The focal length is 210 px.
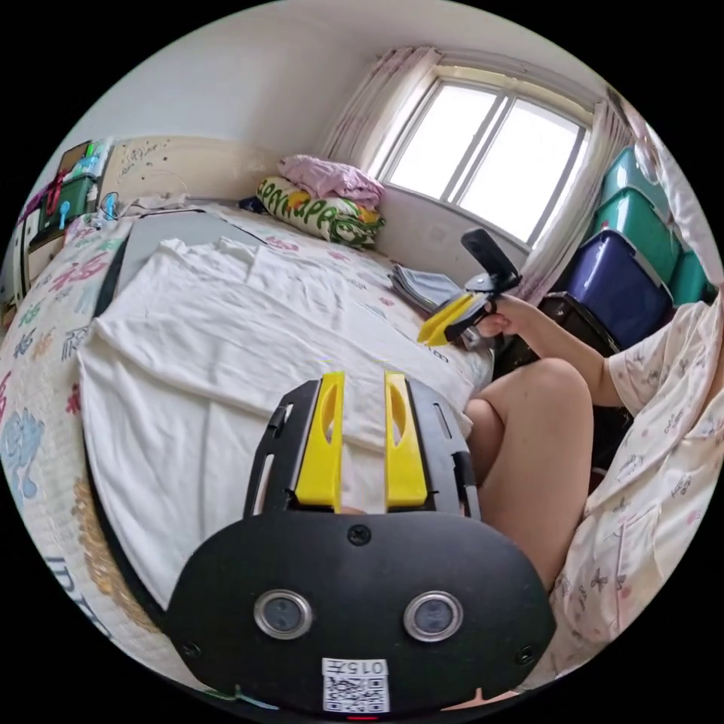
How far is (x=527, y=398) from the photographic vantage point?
344 mm

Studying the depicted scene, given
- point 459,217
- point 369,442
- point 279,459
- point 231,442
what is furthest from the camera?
point 459,217

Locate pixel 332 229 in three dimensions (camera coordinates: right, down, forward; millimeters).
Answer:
(-229, -972, 1282)

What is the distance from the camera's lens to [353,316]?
1.548 feet

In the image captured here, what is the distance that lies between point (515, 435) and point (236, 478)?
43.6 centimetres

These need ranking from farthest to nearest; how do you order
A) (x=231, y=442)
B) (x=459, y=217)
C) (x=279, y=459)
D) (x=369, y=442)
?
(x=459, y=217)
(x=369, y=442)
(x=231, y=442)
(x=279, y=459)

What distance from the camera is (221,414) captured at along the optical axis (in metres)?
0.192

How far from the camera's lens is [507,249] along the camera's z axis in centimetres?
117.9

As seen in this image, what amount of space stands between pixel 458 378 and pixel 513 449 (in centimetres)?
21.2

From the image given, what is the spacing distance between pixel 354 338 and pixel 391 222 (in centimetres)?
167.0

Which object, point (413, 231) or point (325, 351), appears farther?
point (413, 231)

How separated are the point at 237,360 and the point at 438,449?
26.9 centimetres

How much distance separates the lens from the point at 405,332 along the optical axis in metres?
0.536

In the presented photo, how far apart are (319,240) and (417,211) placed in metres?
0.846

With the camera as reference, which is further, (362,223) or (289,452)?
(362,223)

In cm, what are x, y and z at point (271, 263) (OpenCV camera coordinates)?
(-25.7, -28.8, 50.5)

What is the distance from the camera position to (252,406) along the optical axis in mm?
216

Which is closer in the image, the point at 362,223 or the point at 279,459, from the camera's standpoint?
the point at 279,459

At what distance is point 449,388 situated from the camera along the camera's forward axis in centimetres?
42.2

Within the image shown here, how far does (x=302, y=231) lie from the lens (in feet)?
4.306

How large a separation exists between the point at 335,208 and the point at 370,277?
760 mm

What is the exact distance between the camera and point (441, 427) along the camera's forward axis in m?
0.084

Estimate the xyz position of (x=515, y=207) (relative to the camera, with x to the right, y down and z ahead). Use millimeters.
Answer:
(1217, -1317, 1149)
